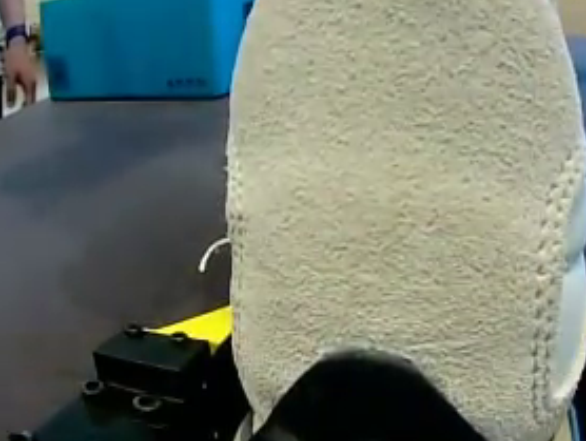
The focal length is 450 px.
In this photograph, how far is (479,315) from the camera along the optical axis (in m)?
0.071

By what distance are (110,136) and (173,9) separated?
16.0 cm

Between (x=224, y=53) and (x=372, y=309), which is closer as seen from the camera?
(x=372, y=309)

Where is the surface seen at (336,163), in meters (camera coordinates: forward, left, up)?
(0.076, -0.007, 0.010)

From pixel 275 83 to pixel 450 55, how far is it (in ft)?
0.104

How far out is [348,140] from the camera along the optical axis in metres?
0.075

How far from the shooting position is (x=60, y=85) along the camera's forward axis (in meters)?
0.551

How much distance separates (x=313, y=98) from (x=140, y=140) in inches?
13.27

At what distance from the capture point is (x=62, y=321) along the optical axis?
0.572 ft

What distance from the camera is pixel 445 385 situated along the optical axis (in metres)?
0.073

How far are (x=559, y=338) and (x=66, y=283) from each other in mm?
205

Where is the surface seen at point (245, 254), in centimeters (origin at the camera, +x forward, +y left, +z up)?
(8.7, 0.9, -0.7)

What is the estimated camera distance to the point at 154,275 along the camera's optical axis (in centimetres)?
20.2

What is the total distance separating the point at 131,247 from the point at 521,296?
197mm

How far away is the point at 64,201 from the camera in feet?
0.913

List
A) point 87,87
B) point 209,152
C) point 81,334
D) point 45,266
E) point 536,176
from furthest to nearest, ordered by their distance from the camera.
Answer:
point 87,87, point 209,152, point 45,266, point 81,334, point 536,176

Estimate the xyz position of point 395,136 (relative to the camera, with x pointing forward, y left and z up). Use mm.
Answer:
(72, -17, 14)

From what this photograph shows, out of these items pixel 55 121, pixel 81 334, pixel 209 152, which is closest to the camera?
pixel 81 334

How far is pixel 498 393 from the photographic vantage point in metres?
0.071

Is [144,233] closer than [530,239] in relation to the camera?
No

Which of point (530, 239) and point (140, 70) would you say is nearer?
point (530, 239)

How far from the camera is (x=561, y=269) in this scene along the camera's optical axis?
6.9 cm

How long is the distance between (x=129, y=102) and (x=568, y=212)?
0.525 meters
